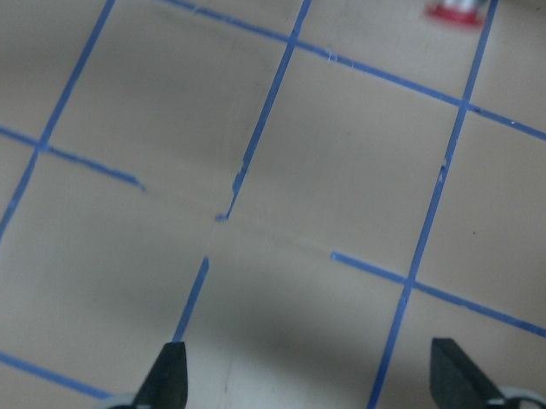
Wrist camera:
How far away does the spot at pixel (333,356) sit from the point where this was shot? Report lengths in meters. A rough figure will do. 0.47 m
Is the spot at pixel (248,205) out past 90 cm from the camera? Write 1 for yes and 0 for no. 0
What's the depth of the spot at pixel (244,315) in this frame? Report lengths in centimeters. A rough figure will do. 47 cm
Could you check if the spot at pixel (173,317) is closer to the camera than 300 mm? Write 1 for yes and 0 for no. 0
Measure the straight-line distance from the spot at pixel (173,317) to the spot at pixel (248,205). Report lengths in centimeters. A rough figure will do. 16 cm
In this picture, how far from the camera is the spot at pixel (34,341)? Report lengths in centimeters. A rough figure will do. 45 cm
